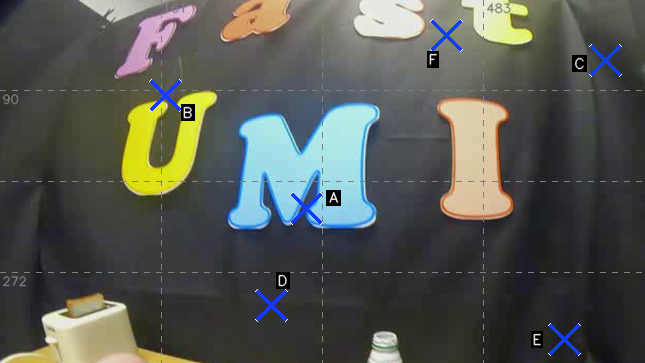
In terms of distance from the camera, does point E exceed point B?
No.

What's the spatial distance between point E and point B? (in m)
1.233 meters.

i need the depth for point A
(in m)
0.695 meters.

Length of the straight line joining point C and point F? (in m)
0.389 meters.

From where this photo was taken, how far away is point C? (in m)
0.563 meters.

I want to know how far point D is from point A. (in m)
0.242 meters.

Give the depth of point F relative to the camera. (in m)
0.739 meters.

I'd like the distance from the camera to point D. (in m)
0.668 meters.

